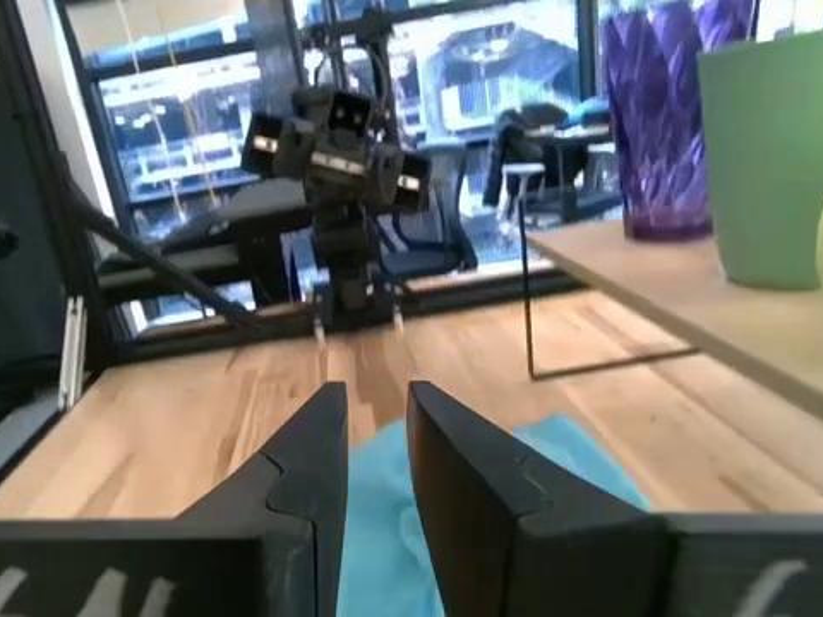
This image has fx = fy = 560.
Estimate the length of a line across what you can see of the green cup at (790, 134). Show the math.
Real size ≈ 12.1 cm
Endpoints: (783, 40), (802, 288)
Size in pixels = √((802 - 783)² + (288 - 40)²) = 249 px
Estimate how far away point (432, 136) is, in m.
3.572
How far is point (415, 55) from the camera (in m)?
3.433
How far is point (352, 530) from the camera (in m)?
0.354
